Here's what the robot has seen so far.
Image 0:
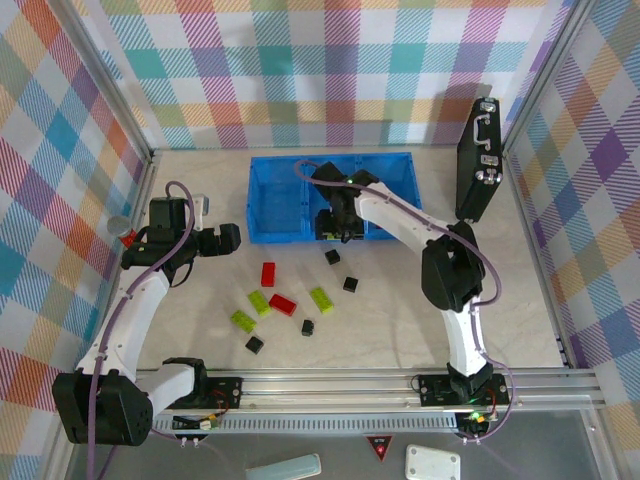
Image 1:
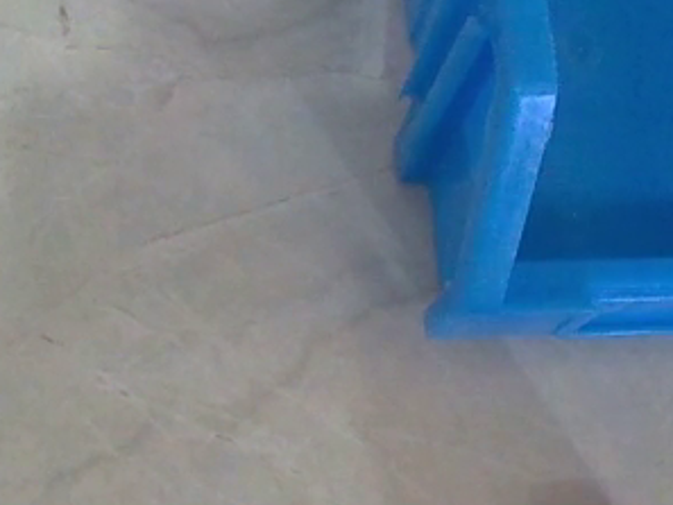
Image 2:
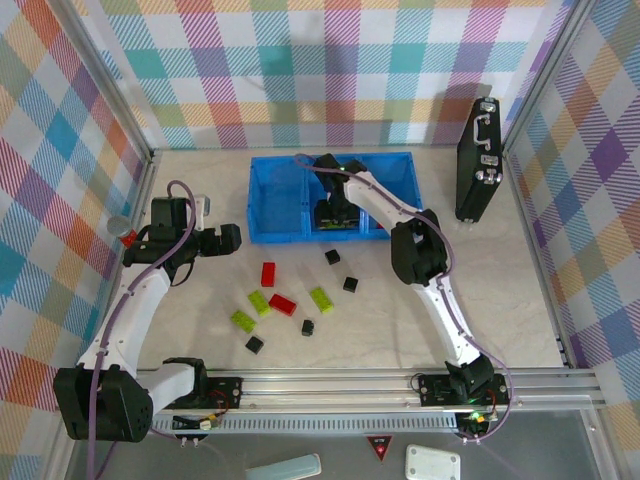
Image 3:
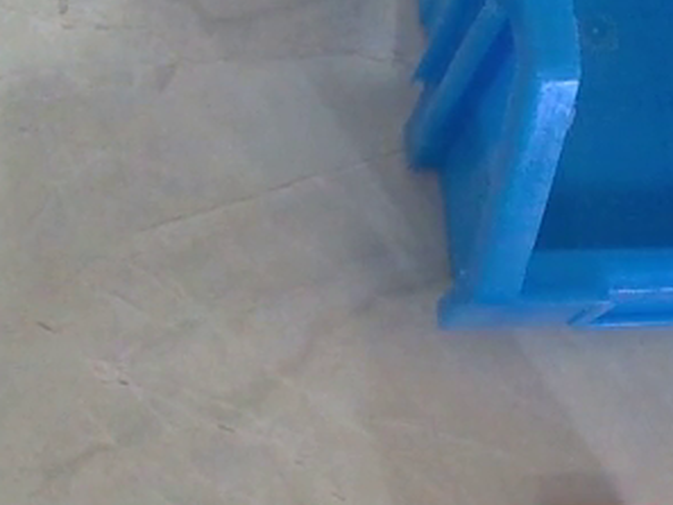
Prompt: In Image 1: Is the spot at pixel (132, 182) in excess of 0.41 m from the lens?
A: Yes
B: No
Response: B

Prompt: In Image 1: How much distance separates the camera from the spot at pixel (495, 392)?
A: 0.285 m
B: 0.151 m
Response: A

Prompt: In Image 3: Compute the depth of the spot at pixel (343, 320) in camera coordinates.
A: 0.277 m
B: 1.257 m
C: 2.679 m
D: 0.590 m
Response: A

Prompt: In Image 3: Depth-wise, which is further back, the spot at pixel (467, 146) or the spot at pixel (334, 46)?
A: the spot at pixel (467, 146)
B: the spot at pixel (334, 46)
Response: B

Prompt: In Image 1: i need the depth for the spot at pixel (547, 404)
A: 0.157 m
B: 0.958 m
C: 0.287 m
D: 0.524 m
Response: C

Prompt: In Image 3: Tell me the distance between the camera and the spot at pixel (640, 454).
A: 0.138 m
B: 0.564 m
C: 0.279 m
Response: C

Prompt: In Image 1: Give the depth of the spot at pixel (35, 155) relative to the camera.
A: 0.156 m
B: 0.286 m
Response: B

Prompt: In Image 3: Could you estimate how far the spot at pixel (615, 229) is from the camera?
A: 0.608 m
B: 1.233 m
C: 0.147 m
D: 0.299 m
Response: D

